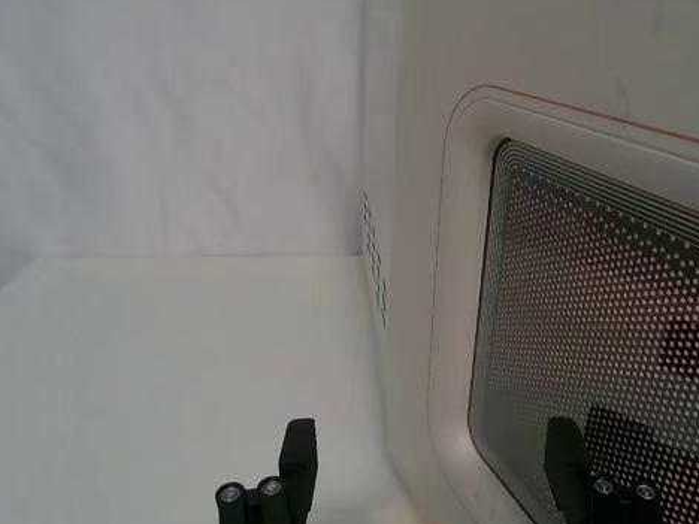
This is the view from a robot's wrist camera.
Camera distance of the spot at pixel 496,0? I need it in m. 0.167
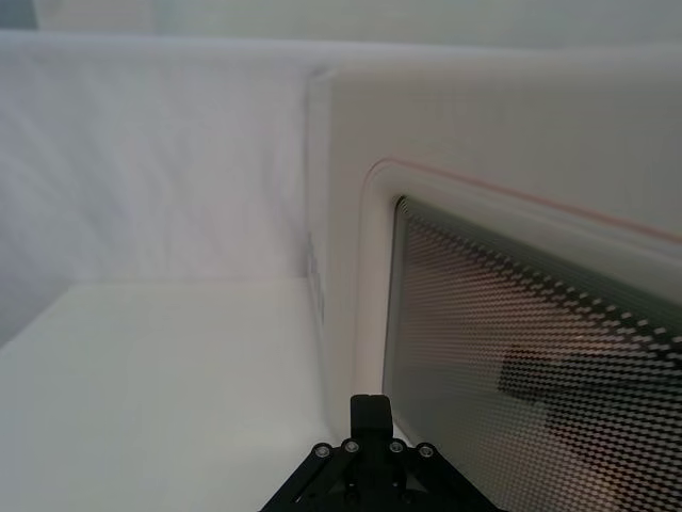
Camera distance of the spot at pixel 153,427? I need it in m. 0.338
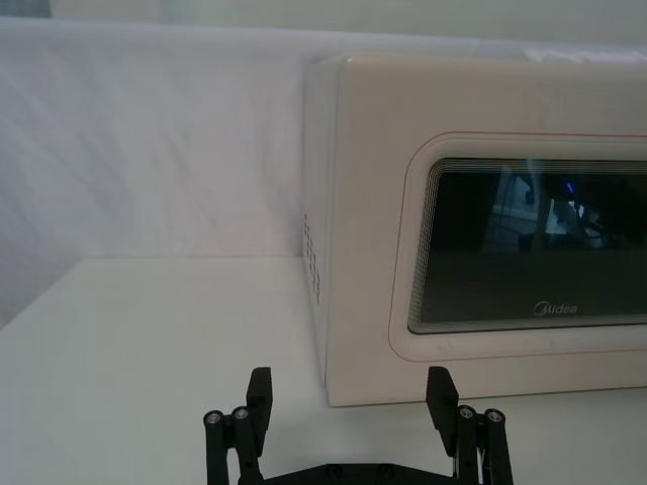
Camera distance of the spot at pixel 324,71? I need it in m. 0.293
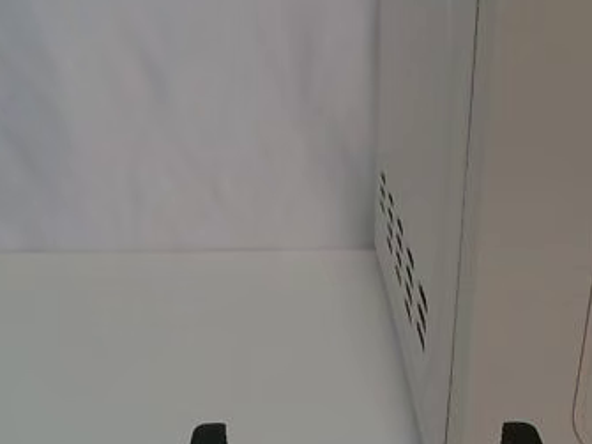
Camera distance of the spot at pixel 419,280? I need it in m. 0.318
